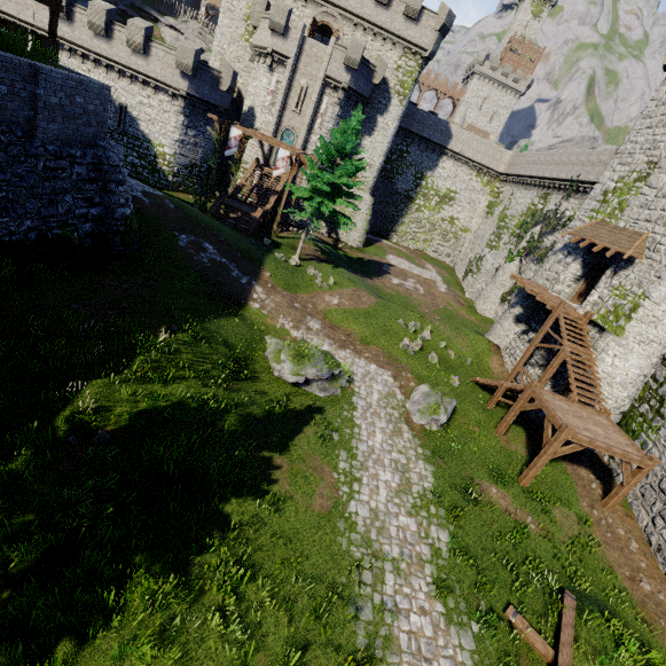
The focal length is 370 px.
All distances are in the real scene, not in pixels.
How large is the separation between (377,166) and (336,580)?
38.6 metres

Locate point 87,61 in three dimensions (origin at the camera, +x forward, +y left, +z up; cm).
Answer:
(3038, 2027, 2252)

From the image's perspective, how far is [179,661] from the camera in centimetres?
670

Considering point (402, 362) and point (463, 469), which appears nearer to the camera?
point (463, 469)

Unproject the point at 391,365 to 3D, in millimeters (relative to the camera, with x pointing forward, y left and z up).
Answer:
(20606, -3310, -1783)

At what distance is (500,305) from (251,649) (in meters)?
34.3

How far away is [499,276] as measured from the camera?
35.4 meters

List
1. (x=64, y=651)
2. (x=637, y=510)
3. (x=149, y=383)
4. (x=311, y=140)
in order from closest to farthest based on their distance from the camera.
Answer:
(x=64, y=651), (x=149, y=383), (x=637, y=510), (x=311, y=140)

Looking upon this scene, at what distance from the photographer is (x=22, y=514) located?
25.0ft

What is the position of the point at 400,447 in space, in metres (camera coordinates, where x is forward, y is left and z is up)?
(14.74, -2.72, -4.57)

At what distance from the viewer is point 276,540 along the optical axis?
9.68 m

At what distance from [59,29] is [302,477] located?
3947cm

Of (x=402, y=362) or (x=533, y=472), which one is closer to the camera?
(x=533, y=472)

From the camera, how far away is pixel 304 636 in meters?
8.10

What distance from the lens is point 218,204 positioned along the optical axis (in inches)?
1074

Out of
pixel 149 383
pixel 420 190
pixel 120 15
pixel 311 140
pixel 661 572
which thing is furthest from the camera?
pixel 120 15

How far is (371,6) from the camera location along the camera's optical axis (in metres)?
32.9

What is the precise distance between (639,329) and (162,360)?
20.8 m

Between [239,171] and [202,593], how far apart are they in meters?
37.1

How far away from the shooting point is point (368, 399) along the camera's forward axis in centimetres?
1686

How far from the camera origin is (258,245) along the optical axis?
25.5 meters

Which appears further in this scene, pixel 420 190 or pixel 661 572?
pixel 420 190

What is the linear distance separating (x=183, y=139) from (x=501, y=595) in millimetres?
38066
